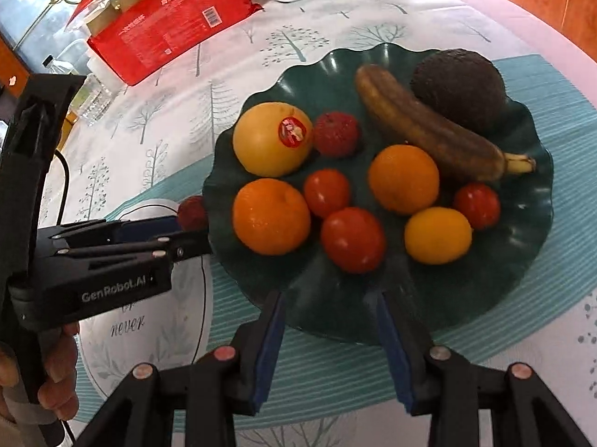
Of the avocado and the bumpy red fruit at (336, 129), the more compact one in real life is the bumpy red fruit.
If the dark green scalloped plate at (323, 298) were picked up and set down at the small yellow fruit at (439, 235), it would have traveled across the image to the right.
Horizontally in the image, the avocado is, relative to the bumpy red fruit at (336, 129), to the right.
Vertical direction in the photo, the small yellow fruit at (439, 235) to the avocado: up.
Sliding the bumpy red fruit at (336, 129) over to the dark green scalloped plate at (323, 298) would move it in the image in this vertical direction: down.
